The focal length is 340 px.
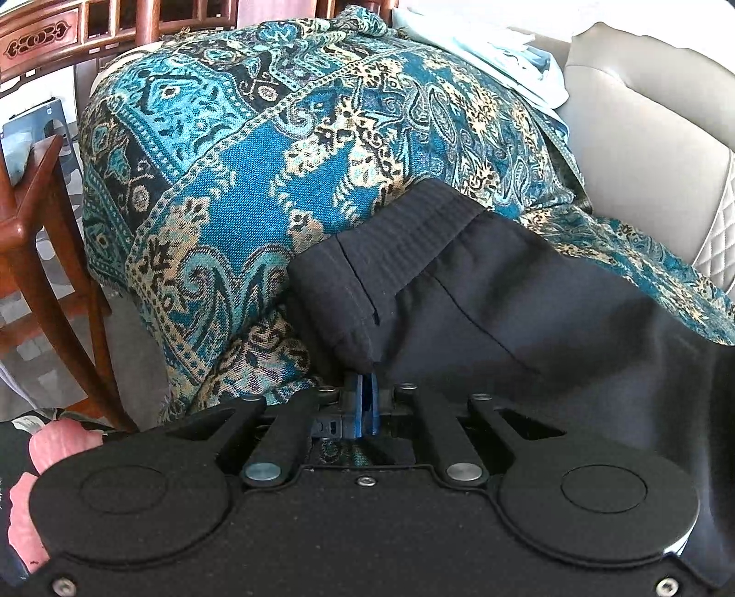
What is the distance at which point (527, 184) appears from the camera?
361 mm

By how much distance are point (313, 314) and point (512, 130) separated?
0.348 metres

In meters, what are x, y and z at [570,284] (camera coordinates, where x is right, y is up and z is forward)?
(0.134, 0.003, 0.199)

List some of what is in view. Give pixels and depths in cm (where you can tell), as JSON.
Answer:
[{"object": "ribbed waistband", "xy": [413, 229], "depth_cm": 20.6}, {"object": "wooden chair", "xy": [50, 256]}, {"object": "blue patterned blanket", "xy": [239, 183], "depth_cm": 16.8}]

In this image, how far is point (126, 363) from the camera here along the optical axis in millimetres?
559

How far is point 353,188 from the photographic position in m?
0.213

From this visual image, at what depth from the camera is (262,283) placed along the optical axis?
175 millimetres

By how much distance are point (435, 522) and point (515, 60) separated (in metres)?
0.663

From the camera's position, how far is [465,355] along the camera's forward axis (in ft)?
0.564

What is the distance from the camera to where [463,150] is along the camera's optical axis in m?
0.289

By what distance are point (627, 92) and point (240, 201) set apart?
0.611 metres

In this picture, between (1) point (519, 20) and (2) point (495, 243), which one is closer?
(2) point (495, 243)

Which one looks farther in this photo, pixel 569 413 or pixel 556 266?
pixel 556 266

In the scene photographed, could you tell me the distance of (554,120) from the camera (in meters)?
0.437

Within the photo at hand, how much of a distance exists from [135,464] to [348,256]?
0.142 metres

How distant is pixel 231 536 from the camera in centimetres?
4.1

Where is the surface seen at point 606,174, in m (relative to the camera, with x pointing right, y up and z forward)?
(0.376, 0.181, 0.423)

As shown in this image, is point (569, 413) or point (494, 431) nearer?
point (494, 431)
